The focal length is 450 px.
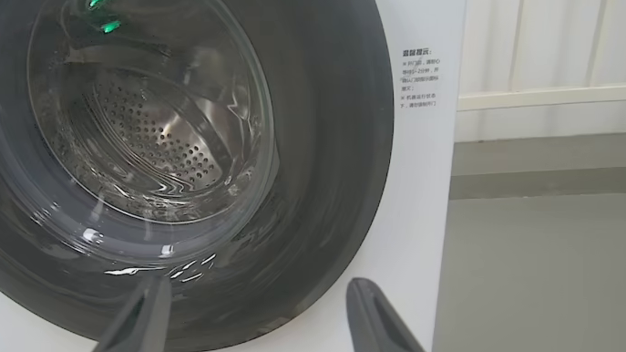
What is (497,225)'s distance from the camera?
1157 millimetres

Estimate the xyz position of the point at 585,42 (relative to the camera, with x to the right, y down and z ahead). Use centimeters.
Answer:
(70.5, -34.1, 134.4)

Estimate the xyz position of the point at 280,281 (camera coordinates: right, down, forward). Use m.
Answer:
(-0.031, 0.100, 0.419)

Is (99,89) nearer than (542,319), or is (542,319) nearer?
(99,89)

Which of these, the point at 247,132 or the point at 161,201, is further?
the point at 161,201

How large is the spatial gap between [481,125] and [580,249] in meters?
0.585

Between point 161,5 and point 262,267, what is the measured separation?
0.248 m

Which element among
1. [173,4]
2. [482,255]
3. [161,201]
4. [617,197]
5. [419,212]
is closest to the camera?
[173,4]

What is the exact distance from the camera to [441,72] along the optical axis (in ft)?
1.302

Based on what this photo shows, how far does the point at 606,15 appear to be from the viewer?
126.9 cm

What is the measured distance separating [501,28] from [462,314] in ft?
2.738

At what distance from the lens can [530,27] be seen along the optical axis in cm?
133.9

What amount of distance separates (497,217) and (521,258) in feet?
0.638

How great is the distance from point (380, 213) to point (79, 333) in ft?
1.174

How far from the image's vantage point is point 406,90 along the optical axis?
0.401m

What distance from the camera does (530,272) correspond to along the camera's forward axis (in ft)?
3.168

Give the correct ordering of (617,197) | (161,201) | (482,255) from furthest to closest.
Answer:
(617,197) > (482,255) > (161,201)

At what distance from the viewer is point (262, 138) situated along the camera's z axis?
426mm

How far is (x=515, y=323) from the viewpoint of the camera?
32.32 inches

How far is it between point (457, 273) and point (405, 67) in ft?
2.265

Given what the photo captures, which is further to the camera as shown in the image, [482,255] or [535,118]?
[535,118]

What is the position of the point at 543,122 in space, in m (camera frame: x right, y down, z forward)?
(0.694, -0.153, 1.519)

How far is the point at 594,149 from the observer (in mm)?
1387
